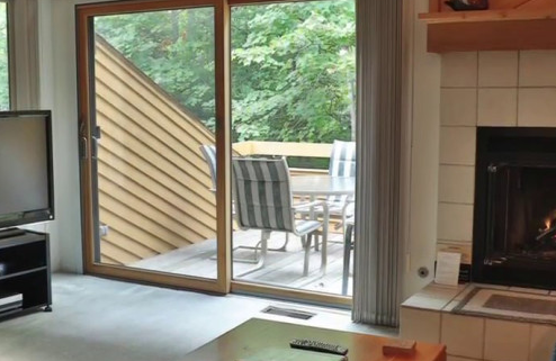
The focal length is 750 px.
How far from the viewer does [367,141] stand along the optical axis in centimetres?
404

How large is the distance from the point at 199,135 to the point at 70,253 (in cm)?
135

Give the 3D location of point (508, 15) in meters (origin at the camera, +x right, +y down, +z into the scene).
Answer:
(1.05, -0.76, 3.50)

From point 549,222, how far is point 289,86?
1.61m

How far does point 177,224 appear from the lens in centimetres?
491

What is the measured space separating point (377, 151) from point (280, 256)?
1.09 metres

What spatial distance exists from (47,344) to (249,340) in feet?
5.21

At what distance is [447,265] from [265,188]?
1.20 meters

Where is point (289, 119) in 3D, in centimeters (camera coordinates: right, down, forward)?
(7, -36, 451)

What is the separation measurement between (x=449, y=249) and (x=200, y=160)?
1.68 m

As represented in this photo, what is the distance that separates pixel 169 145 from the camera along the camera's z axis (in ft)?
16.0

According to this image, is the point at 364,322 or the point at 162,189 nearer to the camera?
the point at 364,322

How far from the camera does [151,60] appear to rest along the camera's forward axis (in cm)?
487

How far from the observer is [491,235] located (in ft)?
12.7

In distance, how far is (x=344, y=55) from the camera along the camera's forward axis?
4294 millimetres

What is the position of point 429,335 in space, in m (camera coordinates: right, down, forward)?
(0.67, 0.69, 3.43)

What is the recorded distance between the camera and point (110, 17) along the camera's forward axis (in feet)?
16.3

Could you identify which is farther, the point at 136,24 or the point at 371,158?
the point at 136,24

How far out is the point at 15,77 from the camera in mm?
4831

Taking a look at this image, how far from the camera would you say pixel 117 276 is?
5092mm
